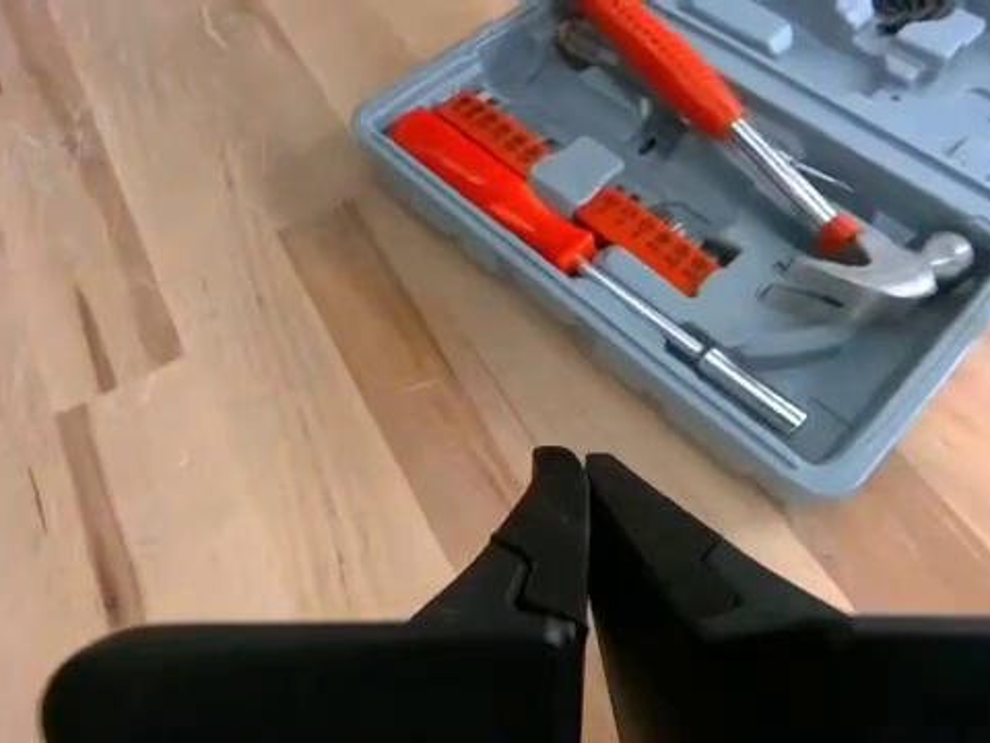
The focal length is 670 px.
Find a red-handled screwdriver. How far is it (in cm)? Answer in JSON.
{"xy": [481, 178], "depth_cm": 22.3}
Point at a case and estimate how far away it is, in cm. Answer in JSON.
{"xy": [972, 114], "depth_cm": 26.8}
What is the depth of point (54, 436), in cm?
20.3
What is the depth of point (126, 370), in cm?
21.4
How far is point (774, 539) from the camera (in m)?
0.19
